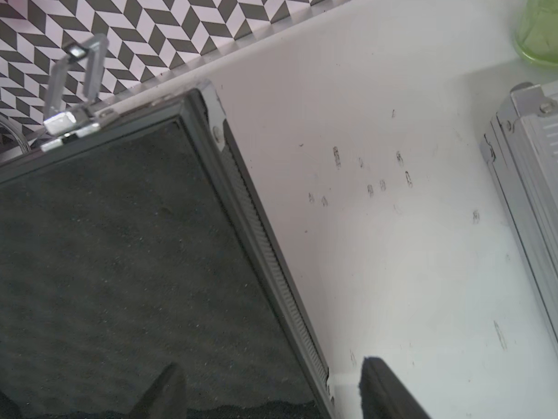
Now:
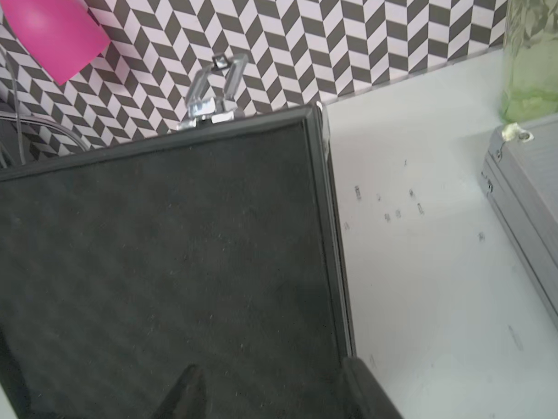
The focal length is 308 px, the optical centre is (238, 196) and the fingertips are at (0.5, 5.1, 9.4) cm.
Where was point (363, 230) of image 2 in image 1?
[344, 206]
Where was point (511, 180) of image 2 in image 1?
[519, 161]
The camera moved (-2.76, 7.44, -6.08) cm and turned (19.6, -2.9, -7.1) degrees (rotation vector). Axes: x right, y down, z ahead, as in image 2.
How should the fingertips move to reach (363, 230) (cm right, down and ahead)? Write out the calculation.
In image 1: (344, 206)
Lens distortion: small
With the camera's turn undone = (344, 206) rotated by (-19.6, 2.9, 7.1) degrees = (362, 334)
Disparity in y = 334 - 230 = 104 px
Pixels from centre = 334 - 196 = 138 px
Depth = (focal length · move down - pixels from centre · move ahead) / disparity = (308 · 7.44 - 138 · (-6.08)) / 104 = (2291.52 - (-839.04)) / 104 = 3130.56 / 104 = 30.1 cm
Right of the camera ≈ 12.1 cm
Down from the camera ≈ 3.0 cm
From the fingertips = (right, down, depth) - fingertips = (12.1, 3.0, 30.1) - (0.5, 5.1, 9.4) = (11.6, -2.1, 20.7) cm
Between the fingers? no
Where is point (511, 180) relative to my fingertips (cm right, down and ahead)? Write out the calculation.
In image 1: (519, 161)
Lens distortion: small
With the camera's turn undone = (519, 161) rotated by (-19.6, 2.9, 7.1) degrees = (557, 309)
Disparity in y = 309 - 180 = 129 px
Pixels from centre = 309 - 196 = 113 px
Depth = (focal length · move down - pixels from centre · move ahead) / disparity = (308 · 7.44 - 113 · (-6.08)) / 129 = (2291.52 - (-687.04)) / 129 = 2978.56 / 129 = 23.1 cm
Right of the camera = (x - centre x) · depth / focal length = (511 - 238) · 23.1 / 308 = 20.5 cm
Down from the camera = (y - centre y) · depth / focal length = (180 - 196) · 23.1 / 308 = -1.2 cm
From the fingertips = (right, down, depth) - fingertips = (20.5, -1.2, 23.1) - (0.5, 5.1, 9.4) = (20.0, -6.3, 13.7) cm
Between the fingers? no
